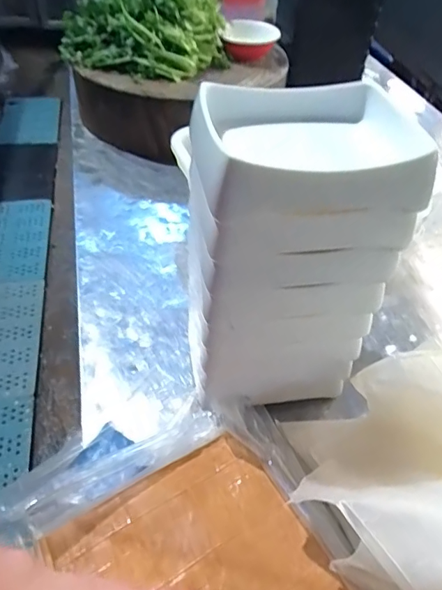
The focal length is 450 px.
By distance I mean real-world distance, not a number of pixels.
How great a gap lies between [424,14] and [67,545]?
85.57 inches

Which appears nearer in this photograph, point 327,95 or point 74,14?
point 327,95

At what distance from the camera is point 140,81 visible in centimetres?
77.7

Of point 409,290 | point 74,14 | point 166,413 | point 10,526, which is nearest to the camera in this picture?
point 10,526

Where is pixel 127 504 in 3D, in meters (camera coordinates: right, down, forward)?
(-0.082, 0.184, 0.398)

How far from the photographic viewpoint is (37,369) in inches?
54.15

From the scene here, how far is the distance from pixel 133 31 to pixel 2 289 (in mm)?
1092

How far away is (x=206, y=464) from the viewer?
427 mm

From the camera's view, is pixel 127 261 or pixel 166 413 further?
pixel 127 261

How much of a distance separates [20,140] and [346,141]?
2282 millimetres

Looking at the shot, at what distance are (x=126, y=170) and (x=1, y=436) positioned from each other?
0.871 meters

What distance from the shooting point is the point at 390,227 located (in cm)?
32.6

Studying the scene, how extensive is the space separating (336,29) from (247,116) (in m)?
0.762

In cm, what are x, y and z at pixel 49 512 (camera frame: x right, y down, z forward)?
(-14.8, 18.8, 39.4)

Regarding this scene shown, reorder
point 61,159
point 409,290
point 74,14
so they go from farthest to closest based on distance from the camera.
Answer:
point 61,159
point 74,14
point 409,290

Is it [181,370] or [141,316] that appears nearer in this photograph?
[181,370]

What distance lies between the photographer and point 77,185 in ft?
2.413

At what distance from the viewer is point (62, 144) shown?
2.207 meters

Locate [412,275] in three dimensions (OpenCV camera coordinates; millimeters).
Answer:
(262, -26, 623)

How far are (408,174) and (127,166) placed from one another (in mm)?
578

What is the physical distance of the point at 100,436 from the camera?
442mm

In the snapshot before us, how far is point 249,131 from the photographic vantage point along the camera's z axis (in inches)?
14.29

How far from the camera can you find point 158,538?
0.384 m
